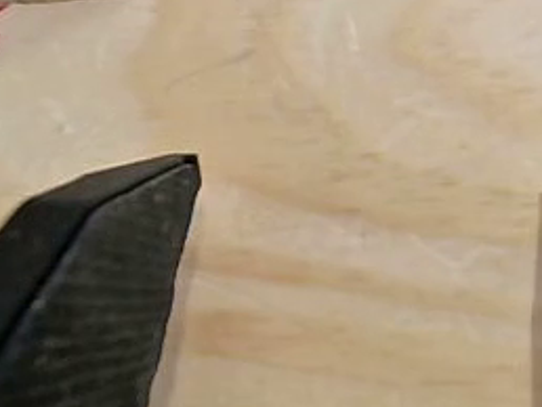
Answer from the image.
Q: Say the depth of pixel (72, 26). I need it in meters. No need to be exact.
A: 0.14 meters.
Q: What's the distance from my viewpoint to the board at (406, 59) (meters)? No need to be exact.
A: 0.11 meters.
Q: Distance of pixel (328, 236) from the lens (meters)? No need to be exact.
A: 0.11 meters.
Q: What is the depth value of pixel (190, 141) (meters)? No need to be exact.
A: 0.12 meters.
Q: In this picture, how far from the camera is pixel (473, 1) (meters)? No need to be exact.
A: 0.12 meters.
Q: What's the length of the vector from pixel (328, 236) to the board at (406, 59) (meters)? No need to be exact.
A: 0.04 meters.
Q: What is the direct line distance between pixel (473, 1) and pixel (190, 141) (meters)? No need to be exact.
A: 0.06 meters.
